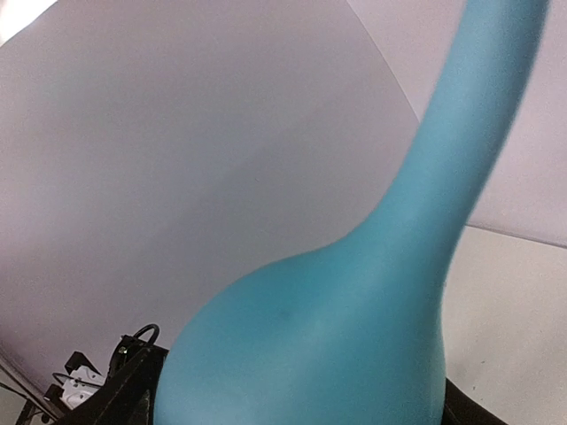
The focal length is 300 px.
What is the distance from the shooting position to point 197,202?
519 millimetres

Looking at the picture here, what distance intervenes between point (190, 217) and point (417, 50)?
0.56m

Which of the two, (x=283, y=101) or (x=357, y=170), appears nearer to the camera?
(x=283, y=101)

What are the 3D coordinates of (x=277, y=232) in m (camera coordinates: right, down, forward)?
(0.001, 0.037, 0.576)

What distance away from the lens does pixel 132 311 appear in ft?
1.64

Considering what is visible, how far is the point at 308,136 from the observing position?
0.57m

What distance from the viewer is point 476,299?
0.54 meters

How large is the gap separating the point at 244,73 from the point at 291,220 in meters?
0.29

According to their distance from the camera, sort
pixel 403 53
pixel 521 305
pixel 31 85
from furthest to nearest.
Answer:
1. pixel 403 53
2. pixel 521 305
3. pixel 31 85

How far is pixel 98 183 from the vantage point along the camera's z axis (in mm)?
456

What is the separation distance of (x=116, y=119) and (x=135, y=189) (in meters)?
0.13

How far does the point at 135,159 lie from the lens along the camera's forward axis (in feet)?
1.55

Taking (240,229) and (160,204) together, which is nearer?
(160,204)

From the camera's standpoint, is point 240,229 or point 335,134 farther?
point 335,134

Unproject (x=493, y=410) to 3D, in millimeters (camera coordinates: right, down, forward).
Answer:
(349, 319, 332)

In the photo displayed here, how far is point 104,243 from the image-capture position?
18.57 inches

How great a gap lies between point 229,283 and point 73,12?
596mm

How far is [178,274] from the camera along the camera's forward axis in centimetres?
52.3

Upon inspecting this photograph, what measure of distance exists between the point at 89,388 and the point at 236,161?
42.9cm

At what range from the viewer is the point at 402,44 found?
540 mm

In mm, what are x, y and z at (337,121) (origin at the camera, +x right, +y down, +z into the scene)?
(121, -185, 589)

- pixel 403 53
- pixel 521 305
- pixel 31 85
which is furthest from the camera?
pixel 403 53

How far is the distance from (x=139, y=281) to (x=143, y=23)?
1.530ft
